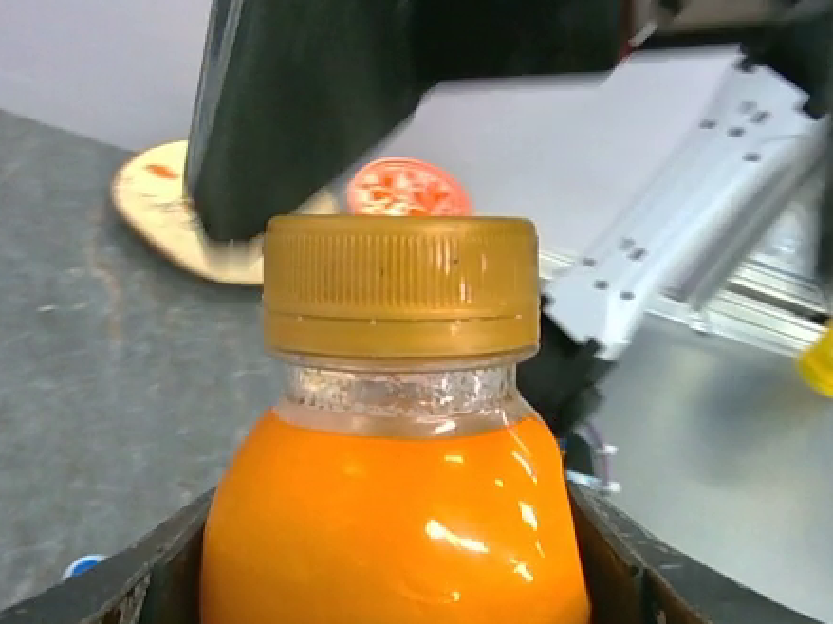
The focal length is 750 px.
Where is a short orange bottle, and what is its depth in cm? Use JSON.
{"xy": [397, 596], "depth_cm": 8.9}
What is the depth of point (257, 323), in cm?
62.7
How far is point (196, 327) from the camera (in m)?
0.602
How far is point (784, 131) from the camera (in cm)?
43.7
